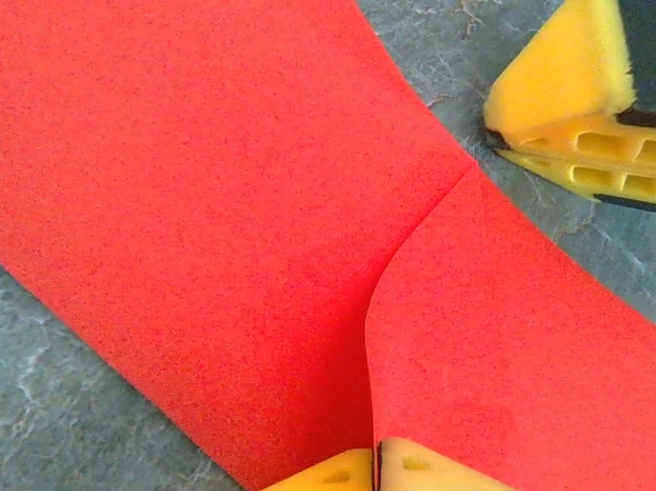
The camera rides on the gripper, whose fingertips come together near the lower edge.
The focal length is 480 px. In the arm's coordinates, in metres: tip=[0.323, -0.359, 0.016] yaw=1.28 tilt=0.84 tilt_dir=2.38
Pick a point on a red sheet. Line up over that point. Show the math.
Red sheet: pixel (218, 169)
Spot straight below the gripper: (382, 468)
Offset right in the picture: about -0.035 m
Offset up in the picture: about 0.059 m
Picture right, in the arm's axes = (cos(yaw), sin(yaw)) = (cos(1.28), sin(1.28)) = (0.287, 0.958)
Picture up, in the arm's axes = (-sin(yaw), cos(yaw)) = (-0.958, 0.287)
Move = offset right * picture right + offset up * picture up = -0.035 * (0.287, 0.958) + 0.059 * (-0.958, 0.287) = (-0.067, -0.017) m
New position = tip + move = (0.323, -0.359) + (-0.067, -0.017) = (0.256, -0.376) m
Distance to move = sqrt((-0.067)^2 + (-0.017)^2) = 0.069 m
Lined up already (within 0.02 m)? 0.069 >= 0.02, so no
